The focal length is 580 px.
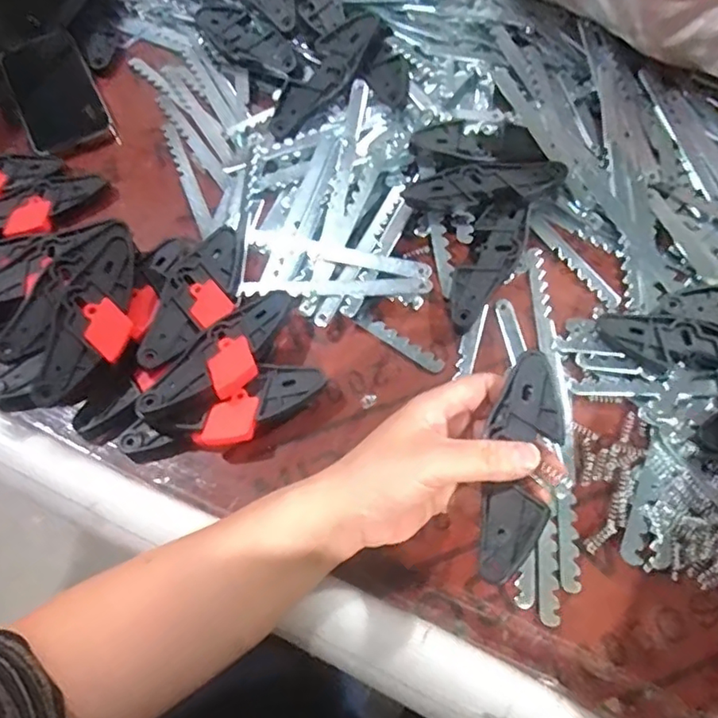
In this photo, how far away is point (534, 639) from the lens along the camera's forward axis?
34.8cm

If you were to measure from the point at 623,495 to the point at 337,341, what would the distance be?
220mm

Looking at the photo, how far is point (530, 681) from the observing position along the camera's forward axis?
0.333m

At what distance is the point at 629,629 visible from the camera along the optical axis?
1.140 ft

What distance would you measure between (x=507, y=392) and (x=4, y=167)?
46.2cm

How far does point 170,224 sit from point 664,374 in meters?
0.391

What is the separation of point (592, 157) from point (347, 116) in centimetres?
20.4

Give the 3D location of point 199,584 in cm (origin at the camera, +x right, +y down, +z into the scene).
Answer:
(-8.6, 12.2, 31.5)

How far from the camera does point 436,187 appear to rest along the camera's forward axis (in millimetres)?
447

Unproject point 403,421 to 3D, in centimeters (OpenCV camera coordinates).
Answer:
(2.5, 3.6, 33.2)

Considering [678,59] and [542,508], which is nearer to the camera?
[542,508]

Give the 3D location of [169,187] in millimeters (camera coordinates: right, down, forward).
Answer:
(-162, -146, 495)

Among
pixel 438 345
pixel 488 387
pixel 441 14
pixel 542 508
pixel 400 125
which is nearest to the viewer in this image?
pixel 542 508

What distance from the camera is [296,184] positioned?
1.574 ft

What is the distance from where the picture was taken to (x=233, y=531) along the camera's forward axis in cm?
31.9

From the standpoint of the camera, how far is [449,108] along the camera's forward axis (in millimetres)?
488

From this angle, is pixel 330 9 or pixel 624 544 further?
pixel 330 9

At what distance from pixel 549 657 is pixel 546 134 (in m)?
0.391

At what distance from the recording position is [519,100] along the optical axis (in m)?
0.504

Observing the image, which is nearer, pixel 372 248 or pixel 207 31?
pixel 372 248

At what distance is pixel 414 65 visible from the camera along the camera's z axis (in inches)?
19.44

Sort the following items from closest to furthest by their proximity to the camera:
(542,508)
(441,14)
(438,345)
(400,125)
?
(542,508)
(438,345)
(400,125)
(441,14)

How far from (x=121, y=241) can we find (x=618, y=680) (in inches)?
16.87
